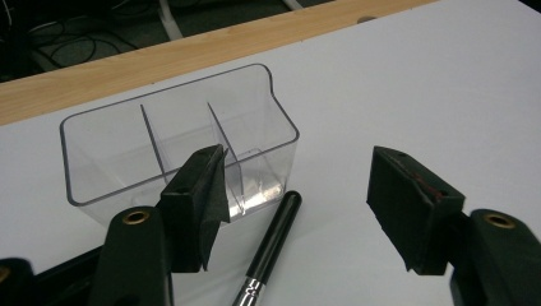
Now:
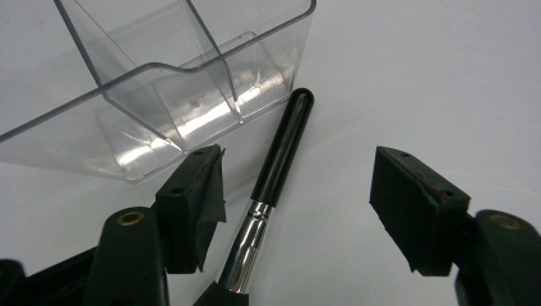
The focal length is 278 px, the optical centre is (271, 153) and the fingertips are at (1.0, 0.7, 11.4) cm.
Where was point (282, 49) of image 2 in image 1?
[279, 162]
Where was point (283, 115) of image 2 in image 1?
[277, 209]
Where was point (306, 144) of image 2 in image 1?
[294, 236]
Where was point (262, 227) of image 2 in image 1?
[253, 302]
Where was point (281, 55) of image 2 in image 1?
[278, 166]
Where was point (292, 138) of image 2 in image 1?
[283, 227]
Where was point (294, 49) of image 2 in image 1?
[286, 163]
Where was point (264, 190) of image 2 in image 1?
[258, 268]
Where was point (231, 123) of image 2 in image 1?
[236, 214]
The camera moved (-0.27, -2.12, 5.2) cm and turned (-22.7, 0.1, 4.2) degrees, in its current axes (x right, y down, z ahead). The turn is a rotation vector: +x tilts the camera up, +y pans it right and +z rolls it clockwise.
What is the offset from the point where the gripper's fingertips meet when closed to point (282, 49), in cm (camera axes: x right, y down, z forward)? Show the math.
Same point in image 1: (279, 162)
Lens distortion: small
With the camera's turn undone = (279, 162) rotated by (22.7, -0.1, -4.2) degrees = (275, 47)
Parallax in x = 275 − 282 = -7 px, too small to triangulate
Estimated depth ≈ 12.1 cm
Right of the camera = (x − centre x) × depth / focal length = (282 − 271) × 12.1 / 278 = 0.5 cm
Down from the camera = (y − centre y) × depth / focal length = (49 − 153) × 12.1 / 278 = -4.5 cm
Offset = (right, down, depth) − fingertips = (0.5, -4.5, 12.1) − (1.0, 0.7, 11.4) = (-0.5, -5.2, 0.7) cm
If I closed now, would that point be between the fingertips? no
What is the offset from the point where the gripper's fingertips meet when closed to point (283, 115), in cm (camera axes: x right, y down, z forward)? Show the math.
Same point in image 1: (277, 209)
Lens distortion: small
With the camera's turn undone = (277, 209) rotated by (22.7, -0.1, -4.2) degrees = (277, 97)
Parallax in y = 97 − 115 = -18 px
Pixels from centre = 97 − 153 = -56 px
Depth = (focal length × move down − pixels from centre × move ahead) / parallax = (278 × (-2.12) − (-56) × 5.2) / (-18) = (-589.36 − (-291.2)) / (-18) = -298.16 / (-18) = 16.6 cm
Right of the camera = (x − centre x) × depth / focal length = (283 − 271) × 16.6 / 278 = 0.7 cm
Down from the camera = (y − centre y) × depth / focal length = (115 − 153) × 16.6 / 278 = -2.3 cm
Offset = (right, down, depth) − fingertips = (0.7, -2.3, 16.6) − (1.0, 0.7, 11.4) = (-0.3, -3.0, 5.2) cm
If I closed now, would that point be between the fingertips? no
